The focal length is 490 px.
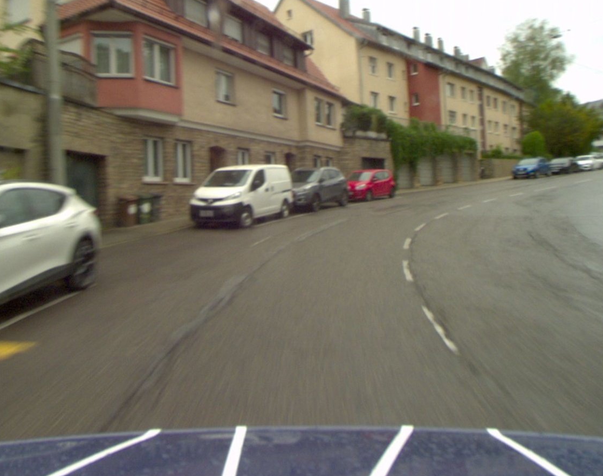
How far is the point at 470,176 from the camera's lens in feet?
128

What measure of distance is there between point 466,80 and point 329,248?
46166mm

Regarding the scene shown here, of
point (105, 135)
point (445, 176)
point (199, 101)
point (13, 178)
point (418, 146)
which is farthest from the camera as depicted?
point (445, 176)

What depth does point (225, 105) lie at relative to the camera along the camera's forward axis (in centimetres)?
1873

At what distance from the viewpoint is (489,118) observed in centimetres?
5574

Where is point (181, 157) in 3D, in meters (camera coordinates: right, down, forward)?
(-4.39, -2.89, 17.05)

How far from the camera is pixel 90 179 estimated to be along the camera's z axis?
13.4 metres

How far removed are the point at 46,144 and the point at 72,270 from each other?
645 centimetres

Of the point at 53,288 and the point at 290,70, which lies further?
the point at 290,70

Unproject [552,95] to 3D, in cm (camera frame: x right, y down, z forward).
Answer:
(3502, -2052, 7282)

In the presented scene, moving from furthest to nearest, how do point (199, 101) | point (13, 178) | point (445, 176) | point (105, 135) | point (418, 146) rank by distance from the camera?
1. point (445, 176)
2. point (418, 146)
3. point (199, 101)
4. point (105, 135)
5. point (13, 178)

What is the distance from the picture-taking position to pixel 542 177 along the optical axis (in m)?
38.1

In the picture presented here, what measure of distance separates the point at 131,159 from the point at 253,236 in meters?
4.89

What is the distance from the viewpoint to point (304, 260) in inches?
381

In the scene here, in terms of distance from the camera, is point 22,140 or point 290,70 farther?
point 290,70

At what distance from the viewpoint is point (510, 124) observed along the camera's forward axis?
2412 inches

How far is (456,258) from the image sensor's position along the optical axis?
390 inches

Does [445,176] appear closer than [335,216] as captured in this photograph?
No

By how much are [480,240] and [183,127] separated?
10.3 metres

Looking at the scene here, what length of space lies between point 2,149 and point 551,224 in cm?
1404

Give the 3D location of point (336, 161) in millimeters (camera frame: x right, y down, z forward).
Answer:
(1775, -4319, 27647)

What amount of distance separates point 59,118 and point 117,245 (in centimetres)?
340

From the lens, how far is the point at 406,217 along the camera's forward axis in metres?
16.9
